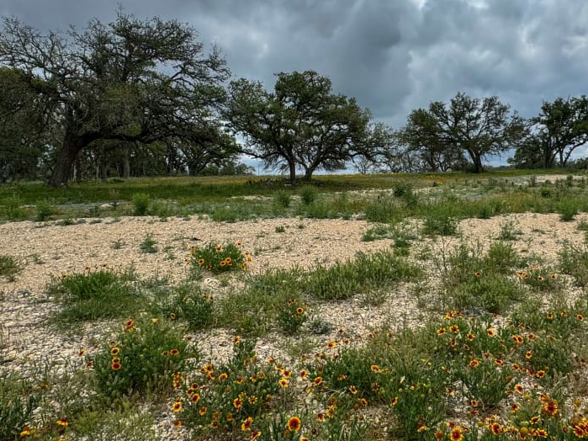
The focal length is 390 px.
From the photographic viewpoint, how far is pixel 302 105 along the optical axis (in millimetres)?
31114

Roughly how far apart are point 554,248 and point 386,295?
14.4ft

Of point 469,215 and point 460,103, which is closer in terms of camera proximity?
point 469,215

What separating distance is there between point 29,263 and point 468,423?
27.7 ft

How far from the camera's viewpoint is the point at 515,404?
9.41ft

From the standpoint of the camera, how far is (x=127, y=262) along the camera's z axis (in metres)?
8.35

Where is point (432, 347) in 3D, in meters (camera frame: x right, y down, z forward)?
(1.43, 1.26, 3.79)

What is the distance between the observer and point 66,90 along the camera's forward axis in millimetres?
23219

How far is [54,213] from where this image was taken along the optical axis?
51.0 ft

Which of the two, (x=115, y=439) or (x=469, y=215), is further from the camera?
(x=469, y=215)

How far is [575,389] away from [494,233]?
6.52 meters

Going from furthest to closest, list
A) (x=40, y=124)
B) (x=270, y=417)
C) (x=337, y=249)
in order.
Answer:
(x=40, y=124) → (x=337, y=249) → (x=270, y=417)

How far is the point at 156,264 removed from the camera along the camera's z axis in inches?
321

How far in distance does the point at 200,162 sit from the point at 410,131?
107ft

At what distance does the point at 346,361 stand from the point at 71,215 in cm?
1382

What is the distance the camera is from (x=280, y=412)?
3138 millimetres

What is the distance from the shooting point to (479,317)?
14.6 ft

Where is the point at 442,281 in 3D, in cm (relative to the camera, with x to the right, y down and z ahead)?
(237, 95, 582)

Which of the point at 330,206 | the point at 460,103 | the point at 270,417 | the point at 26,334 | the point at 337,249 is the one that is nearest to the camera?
the point at 270,417

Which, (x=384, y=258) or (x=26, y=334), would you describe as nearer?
(x=26, y=334)

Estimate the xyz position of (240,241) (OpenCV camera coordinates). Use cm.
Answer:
(-107, 45, 969)

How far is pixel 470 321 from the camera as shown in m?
4.41

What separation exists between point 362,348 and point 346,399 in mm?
694
